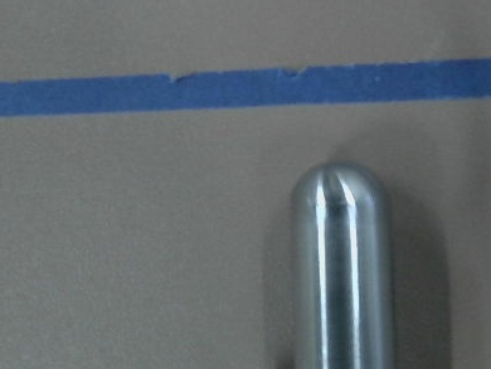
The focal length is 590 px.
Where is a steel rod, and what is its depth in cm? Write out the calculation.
Position in the image: (341, 305)
Edge pixels: (297, 298), (392, 296)
Apparent span = sqrt((392 - 297)**2 + (298 - 296)**2) = 95 px
Real span ~ 2.3 cm
Depth = focal length * real span / apparent span = 590 * 2.3 / 95 = 14.3 cm
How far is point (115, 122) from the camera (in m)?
0.16
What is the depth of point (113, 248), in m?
0.16
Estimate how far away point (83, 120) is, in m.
0.16
